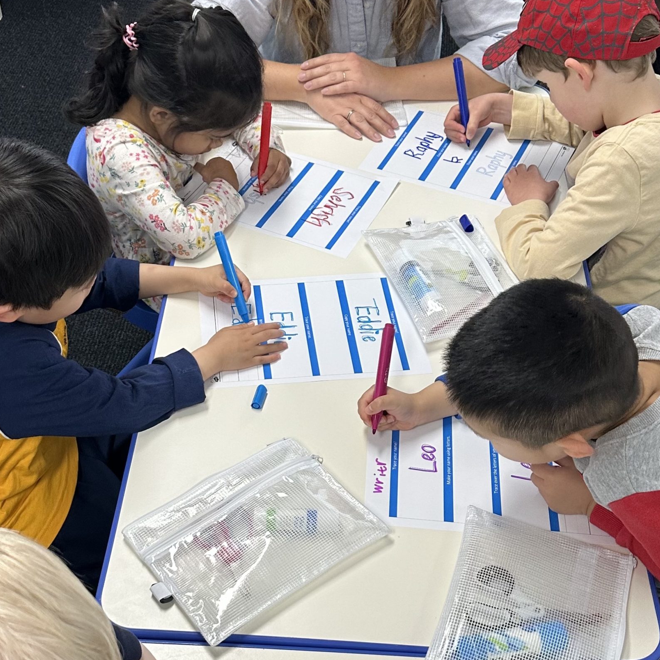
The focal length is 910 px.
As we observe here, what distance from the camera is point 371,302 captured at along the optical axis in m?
1.39

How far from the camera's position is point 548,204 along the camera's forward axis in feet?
5.20

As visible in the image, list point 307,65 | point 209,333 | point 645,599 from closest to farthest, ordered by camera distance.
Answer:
point 645,599 < point 209,333 < point 307,65

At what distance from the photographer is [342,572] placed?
1.06 meters

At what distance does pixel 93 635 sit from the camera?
2.41 feet

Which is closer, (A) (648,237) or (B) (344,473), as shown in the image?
(B) (344,473)

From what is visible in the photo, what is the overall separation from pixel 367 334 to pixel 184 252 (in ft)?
1.12

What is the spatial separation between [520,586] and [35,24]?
310cm

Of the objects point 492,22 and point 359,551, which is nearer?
point 359,551

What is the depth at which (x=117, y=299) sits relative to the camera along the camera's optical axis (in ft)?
4.89

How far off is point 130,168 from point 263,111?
0.25 m

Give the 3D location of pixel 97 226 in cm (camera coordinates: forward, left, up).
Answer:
(121, 31, 14)

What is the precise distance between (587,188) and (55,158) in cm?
80

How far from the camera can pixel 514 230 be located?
1473 millimetres

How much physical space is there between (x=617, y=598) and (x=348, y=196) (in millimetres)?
816

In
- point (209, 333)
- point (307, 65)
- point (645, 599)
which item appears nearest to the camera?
point (645, 599)

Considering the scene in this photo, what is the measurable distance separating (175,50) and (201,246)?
12.9 inches

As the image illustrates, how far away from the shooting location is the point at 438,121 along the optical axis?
178 cm

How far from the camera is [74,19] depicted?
11.4 feet

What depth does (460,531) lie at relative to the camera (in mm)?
1104

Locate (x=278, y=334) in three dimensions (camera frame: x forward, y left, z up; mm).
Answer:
(1316, 75, -7)

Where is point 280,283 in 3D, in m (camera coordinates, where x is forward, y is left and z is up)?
(1.43, 0.08, 0.07)
